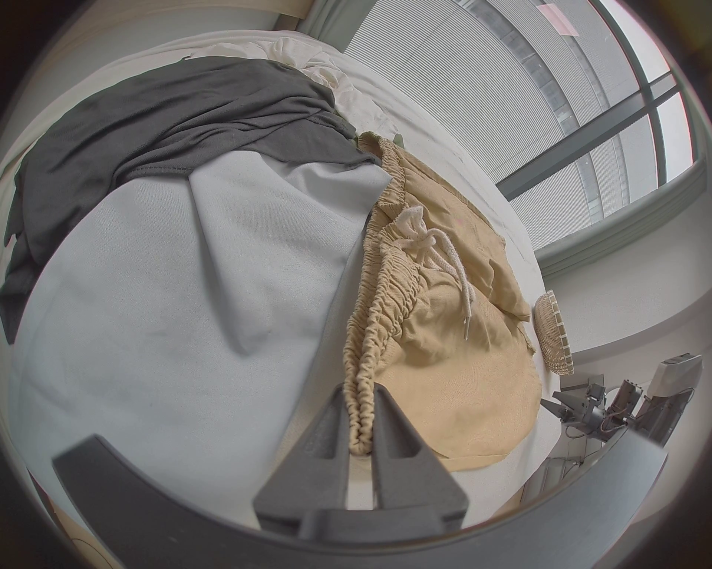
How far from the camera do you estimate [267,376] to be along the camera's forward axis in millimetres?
92

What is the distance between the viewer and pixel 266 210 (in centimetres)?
10.7

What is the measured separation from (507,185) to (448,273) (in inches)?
59.71

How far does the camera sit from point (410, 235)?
0.140 metres

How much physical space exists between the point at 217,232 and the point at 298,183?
3.03 inches

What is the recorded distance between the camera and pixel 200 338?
75 millimetres

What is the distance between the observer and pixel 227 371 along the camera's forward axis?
3.14 inches

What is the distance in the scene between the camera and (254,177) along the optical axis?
0.343 feet

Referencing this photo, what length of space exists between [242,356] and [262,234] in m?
0.069

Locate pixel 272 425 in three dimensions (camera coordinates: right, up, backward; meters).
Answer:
(-0.044, -0.075, -0.083)

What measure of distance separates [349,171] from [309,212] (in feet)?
0.201

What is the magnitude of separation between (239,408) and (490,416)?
0.293m

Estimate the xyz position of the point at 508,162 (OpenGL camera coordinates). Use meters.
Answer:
(1.050, 0.833, -0.952)

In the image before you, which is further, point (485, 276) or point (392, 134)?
point (392, 134)

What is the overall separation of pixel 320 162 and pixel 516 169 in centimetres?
159.2

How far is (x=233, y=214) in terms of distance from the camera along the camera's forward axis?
3.65 inches

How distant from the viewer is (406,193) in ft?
0.588

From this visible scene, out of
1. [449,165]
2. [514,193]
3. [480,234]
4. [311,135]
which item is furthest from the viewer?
[514,193]

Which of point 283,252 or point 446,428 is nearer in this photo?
point 283,252

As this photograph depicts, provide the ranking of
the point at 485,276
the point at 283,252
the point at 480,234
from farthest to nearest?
the point at 480,234, the point at 485,276, the point at 283,252

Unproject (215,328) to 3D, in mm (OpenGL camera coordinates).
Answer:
(-70, -22, -82)

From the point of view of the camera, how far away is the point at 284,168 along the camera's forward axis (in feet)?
0.423

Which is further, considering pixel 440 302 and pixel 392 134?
pixel 392 134
